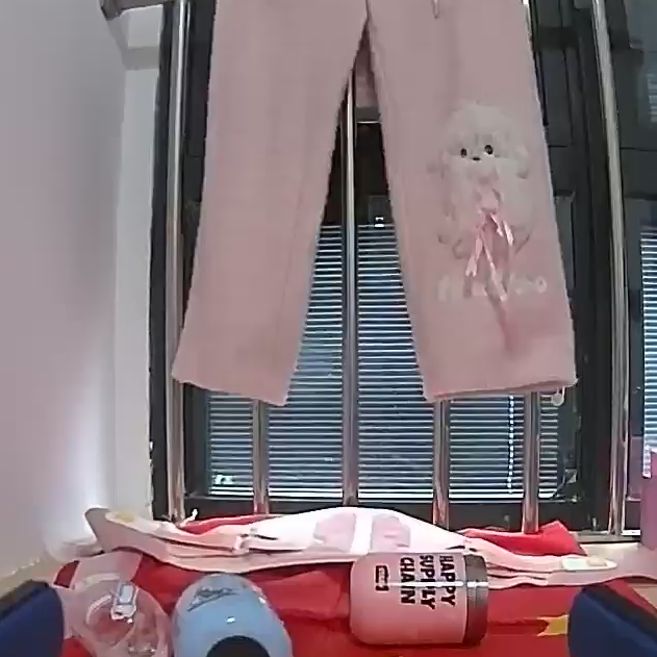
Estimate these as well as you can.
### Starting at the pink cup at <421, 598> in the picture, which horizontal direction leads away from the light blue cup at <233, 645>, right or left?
right

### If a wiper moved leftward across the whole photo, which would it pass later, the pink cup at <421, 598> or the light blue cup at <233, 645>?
the light blue cup

